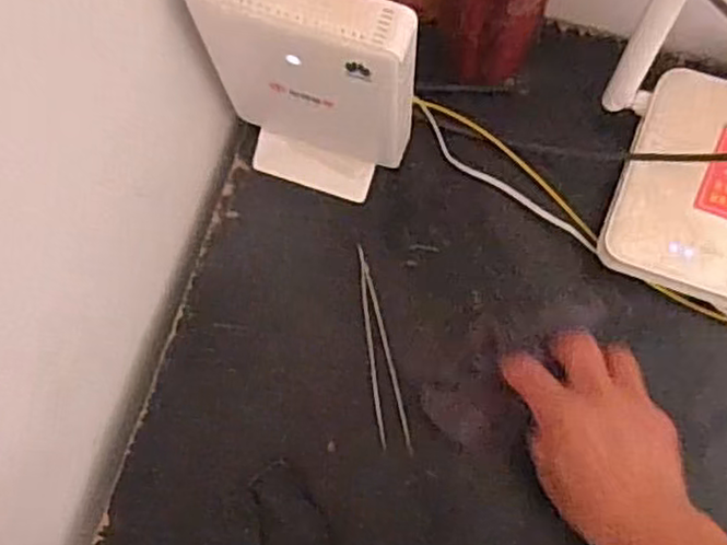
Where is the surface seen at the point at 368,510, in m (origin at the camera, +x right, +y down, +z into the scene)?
(0.003, 0.160, 0.493)

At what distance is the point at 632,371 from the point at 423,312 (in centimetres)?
13.8

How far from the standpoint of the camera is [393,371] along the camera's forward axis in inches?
20.03

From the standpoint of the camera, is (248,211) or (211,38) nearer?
(211,38)

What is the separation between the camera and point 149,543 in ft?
1.629

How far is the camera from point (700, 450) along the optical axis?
19.61 inches

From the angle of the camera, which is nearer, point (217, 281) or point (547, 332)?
point (547, 332)

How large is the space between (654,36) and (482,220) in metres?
0.154

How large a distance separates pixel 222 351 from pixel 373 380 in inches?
4.29

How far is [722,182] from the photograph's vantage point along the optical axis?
488mm

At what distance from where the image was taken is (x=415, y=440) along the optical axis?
496 millimetres

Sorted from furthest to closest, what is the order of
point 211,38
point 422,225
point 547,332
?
point 422,225, point 547,332, point 211,38

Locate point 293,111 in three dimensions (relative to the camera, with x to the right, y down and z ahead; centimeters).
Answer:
(-5.0, -11.2, 53.7)

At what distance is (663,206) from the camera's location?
1.598 ft

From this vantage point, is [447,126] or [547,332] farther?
[447,126]

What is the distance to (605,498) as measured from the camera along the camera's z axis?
0.402m

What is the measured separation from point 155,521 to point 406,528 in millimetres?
171

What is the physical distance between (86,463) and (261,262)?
0.605ft

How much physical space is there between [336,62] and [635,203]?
0.715ft

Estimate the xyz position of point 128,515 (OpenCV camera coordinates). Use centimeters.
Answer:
(-16.2, 16.8, 50.2)

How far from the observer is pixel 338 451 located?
502 millimetres

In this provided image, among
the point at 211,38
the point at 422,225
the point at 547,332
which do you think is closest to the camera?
the point at 211,38

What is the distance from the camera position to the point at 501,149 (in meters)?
0.540
